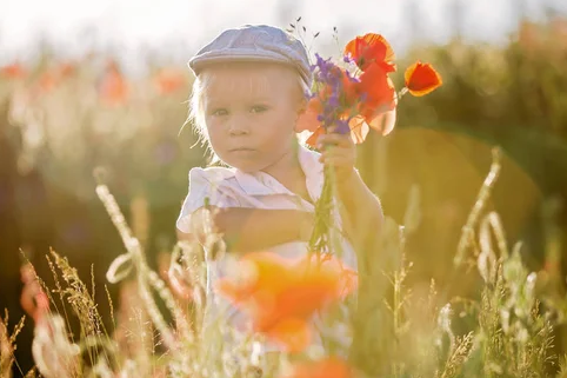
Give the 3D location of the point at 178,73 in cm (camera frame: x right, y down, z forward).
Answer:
(-86, -95, 746)

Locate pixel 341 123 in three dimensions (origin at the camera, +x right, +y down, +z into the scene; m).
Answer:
(0.13, -0.14, 1.98)

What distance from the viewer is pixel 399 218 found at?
5.93 meters

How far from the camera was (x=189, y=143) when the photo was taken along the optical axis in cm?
675

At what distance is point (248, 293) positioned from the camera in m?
1.34

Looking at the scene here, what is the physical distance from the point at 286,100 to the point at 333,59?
659 millimetres

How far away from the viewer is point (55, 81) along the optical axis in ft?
23.7

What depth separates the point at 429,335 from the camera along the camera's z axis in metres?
1.75

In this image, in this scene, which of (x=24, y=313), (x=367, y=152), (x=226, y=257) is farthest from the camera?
(x=367, y=152)

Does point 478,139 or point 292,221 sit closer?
point 292,221

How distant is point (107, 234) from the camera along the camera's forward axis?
18.3 feet

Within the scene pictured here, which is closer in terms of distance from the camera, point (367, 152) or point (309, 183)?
point (309, 183)

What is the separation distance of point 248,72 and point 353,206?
511 mm

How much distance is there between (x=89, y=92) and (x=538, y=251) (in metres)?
4.20

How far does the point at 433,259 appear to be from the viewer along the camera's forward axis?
5.14 m

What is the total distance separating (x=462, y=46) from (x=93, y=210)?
13.1ft

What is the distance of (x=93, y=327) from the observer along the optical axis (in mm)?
2090

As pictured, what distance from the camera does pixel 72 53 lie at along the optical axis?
27.9 feet

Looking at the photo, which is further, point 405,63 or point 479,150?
point 405,63

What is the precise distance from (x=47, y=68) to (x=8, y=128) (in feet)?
7.66

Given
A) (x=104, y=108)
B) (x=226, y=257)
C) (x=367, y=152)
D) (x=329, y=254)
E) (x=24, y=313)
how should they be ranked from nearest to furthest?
(x=329, y=254), (x=226, y=257), (x=24, y=313), (x=367, y=152), (x=104, y=108)

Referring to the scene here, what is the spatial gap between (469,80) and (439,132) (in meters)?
0.61

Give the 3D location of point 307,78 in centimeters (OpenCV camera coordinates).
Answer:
(8, -34, 284)
